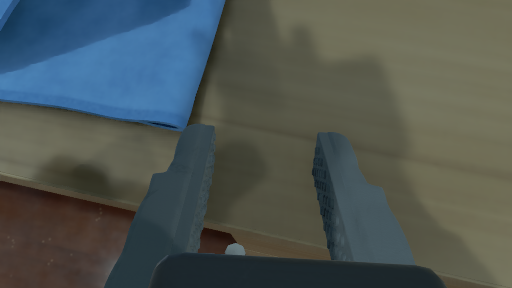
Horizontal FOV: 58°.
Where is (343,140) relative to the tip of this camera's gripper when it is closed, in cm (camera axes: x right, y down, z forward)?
(2.7, -0.3, -1.0)

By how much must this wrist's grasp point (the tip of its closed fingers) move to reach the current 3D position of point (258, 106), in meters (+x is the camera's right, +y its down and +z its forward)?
(-0.002, -0.019, 0.049)

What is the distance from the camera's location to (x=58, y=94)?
216 mm

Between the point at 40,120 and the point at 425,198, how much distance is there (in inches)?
7.08

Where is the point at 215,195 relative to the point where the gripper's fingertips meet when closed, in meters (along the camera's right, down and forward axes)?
(-0.021, 0.021, 0.036)

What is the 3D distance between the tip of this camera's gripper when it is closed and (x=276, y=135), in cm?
4.5

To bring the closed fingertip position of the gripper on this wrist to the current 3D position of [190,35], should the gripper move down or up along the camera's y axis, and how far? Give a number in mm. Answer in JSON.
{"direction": "up", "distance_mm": 53}

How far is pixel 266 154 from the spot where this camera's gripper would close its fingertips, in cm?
4.2

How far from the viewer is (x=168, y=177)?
12.7cm

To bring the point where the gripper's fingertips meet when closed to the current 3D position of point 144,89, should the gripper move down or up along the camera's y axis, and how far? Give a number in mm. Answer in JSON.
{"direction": "up", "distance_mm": 27}

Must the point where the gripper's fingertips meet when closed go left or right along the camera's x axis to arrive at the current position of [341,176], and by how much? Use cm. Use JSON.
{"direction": "right", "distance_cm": 2.2}

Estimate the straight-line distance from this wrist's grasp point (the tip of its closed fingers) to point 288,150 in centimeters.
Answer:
4.3

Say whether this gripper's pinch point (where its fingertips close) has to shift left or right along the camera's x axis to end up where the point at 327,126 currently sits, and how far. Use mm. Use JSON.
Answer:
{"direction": "right", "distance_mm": 30}

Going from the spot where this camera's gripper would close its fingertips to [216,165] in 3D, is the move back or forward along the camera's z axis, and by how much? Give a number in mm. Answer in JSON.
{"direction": "forward", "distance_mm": 41}

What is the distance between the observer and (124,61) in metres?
0.222

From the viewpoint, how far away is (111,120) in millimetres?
218

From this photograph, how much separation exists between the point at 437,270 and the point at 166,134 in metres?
0.132

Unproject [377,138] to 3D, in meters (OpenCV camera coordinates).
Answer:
(0.055, -0.002, 0.210)

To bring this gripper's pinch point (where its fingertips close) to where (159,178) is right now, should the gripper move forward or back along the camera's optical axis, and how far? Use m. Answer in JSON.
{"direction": "back", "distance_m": 0.042}

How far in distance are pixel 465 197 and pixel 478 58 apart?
0.069 meters
